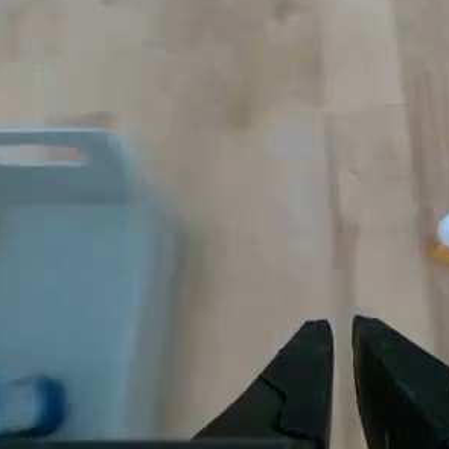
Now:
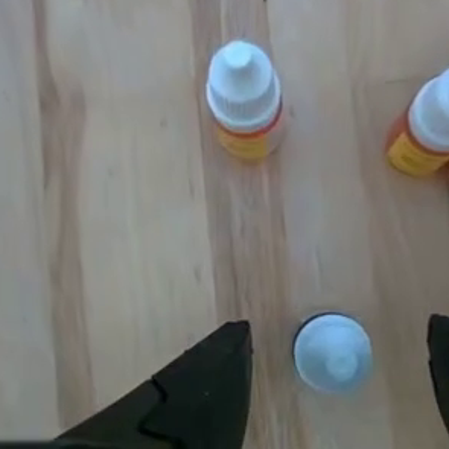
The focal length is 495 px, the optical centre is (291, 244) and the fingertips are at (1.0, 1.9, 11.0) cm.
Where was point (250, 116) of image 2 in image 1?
out of view
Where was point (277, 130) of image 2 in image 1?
out of view
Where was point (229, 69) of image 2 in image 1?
out of view
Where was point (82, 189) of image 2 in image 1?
[356, 275]
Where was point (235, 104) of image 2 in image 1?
out of view
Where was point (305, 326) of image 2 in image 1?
out of view
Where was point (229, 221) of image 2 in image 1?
[438, 296]
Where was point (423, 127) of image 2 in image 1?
out of view
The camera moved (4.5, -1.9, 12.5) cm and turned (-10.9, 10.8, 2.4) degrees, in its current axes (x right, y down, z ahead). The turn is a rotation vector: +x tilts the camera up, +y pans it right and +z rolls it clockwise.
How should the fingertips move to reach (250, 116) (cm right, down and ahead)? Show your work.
Match in image 1: out of view, so can't triangulate
Depth by eye ≈ 11.5 cm
Right of the camera = (x - centre x) · depth / focal length = (250 - 291) · 11.5 / 495 = -1.0 cm
Down from the camera = (y - centre y) · depth / focal length = (116 - 244) · 11.5 / 495 = -3.0 cm
Offset = (right, down, depth) - fingertips = (-1.0, -3.0, 11.5) - (1.0, 1.9, 11.0) = (-2.0, -4.9, 0.5) cm
Would closing now pinch that exact spot? no
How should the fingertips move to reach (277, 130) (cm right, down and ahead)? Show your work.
Match in image 1: out of view, so can't triangulate
Depth by eye ≈ 13.7 cm
Right of the camera = (x - centre x) · depth / focal length = (277 - 291) · 13.7 / 495 = -0.4 cm
Down from the camera = (y - centre y) · depth / focal length = (130 - 244) · 13.7 / 495 = -3.2 cm
Offset = (right, down, depth) - fingertips = (-0.4, -3.2, 13.7) - (1.0, 1.9, 11.0) = (-1.4, -5.1, 2.7) cm
Would closing now pinch that exact spot? no
